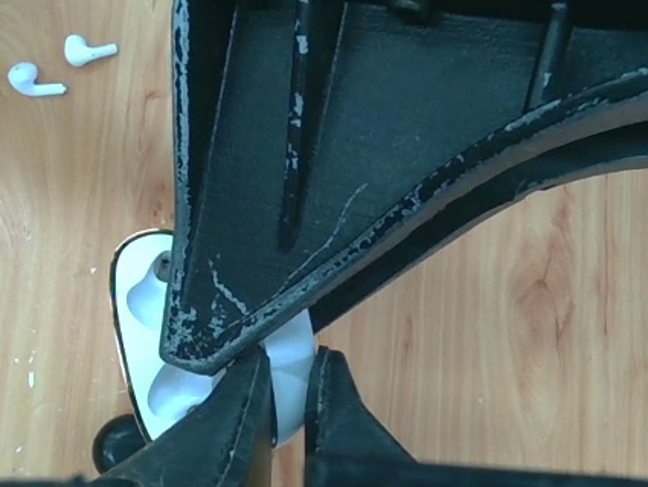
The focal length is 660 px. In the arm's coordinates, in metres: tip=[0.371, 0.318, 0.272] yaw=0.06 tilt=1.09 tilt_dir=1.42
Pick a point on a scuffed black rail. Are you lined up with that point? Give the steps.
Scuffed black rail: at (421, 72)
Spot straight below the gripper: (143, 391)
Gap right in the picture ≈ 0.006 m
Gap up in the picture ≈ 0.047 m
Picture right, in the arm's axes = (cos(yaw), sin(yaw)) = (cos(0.06), sin(0.06)) = (0.998, 0.060)
Picture up, in the arm's axes = (-sin(yaw), cos(yaw)) = (-0.060, 0.998)
Move = gap right * picture right + gap up * picture up = 0.006 * (0.998, 0.060) + 0.047 * (-0.060, 0.998) = (0.003, 0.047) m
Goal = tip + move = (0.371, 0.318) + (0.003, 0.047) = (0.374, 0.365) m
Length of the move = sqrt(0.003^2 + 0.047^2) = 0.047 m
Lined up (within 0.02 m)? 0.047 >= 0.02, so no
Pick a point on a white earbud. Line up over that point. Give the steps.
White earbud: at (22, 75)
Spot straight below the gripper: (143, 391)
Gap right in the picture ≈ -0.078 m
Gap up in the picture ≈ 0.182 m
Picture right, in the arm's axes = (cos(yaw), sin(yaw)) = (cos(0.06), sin(0.06)) = (0.998, 0.060)
Picture up, in the arm's axes = (-sin(yaw), cos(yaw)) = (-0.060, 0.998)
Move = gap right * picture right + gap up * picture up = -0.078 * (0.998, 0.060) + 0.182 * (-0.060, 0.998) = (-0.089, 0.177) m
Goal = tip + move = (0.371, 0.318) + (-0.089, 0.177) = (0.282, 0.495) m
Length of the move = sqrt((-0.089)^2 + 0.177^2) = 0.198 m
Lined up to begin with (within 0.02 m)? 0.198 >= 0.02, so no
